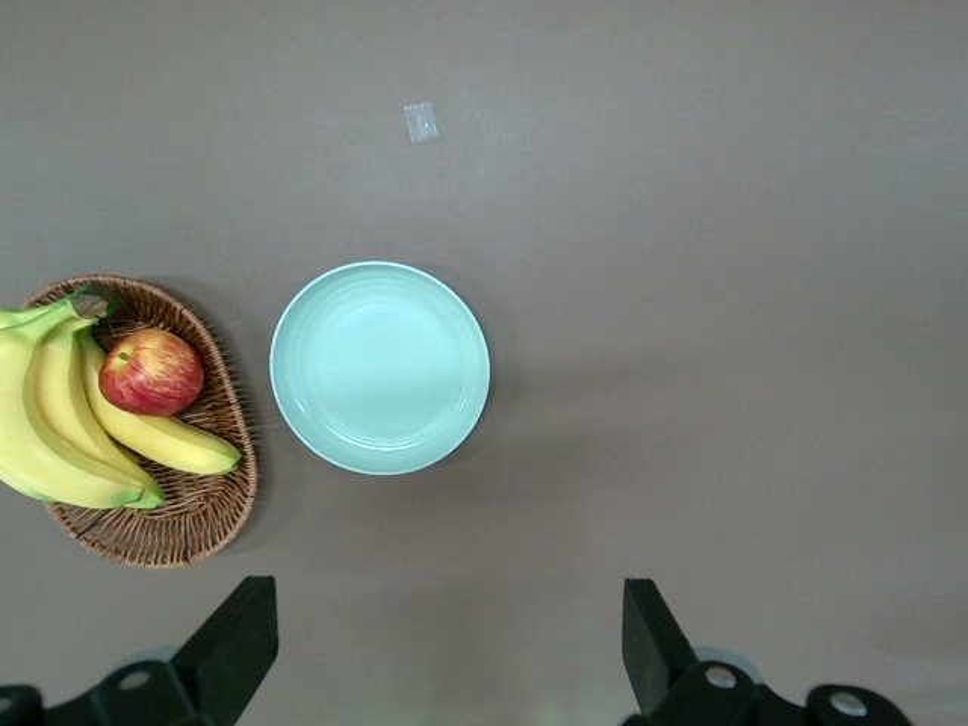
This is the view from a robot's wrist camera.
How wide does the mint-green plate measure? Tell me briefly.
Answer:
7.8 inches or so.
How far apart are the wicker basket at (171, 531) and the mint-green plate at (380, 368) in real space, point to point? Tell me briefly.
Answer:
Roughly 10.3 inches.
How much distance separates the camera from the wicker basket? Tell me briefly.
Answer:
22.3 inches or so.
